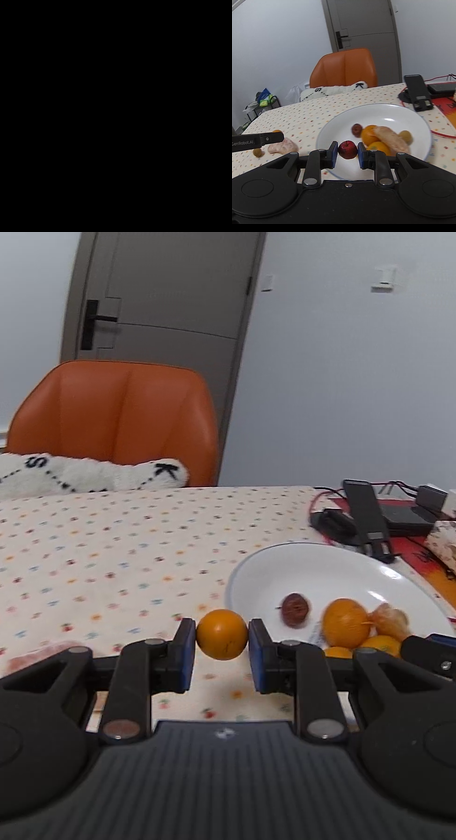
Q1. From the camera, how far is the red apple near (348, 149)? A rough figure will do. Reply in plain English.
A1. 0.13 m.

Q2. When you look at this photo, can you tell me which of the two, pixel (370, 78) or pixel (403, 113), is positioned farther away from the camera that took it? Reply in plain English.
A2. I'd go with pixel (370, 78).

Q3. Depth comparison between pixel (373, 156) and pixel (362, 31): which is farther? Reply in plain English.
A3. I think pixel (362, 31).

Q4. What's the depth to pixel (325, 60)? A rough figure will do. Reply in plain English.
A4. 0.85 m, roughly.

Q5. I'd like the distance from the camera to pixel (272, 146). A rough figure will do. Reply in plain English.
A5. It's 0.29 m away.

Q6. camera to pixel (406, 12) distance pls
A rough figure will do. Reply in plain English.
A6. I'd say 0.95 m.

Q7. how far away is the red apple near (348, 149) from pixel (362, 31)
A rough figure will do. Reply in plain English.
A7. Looks like 1.69 m.

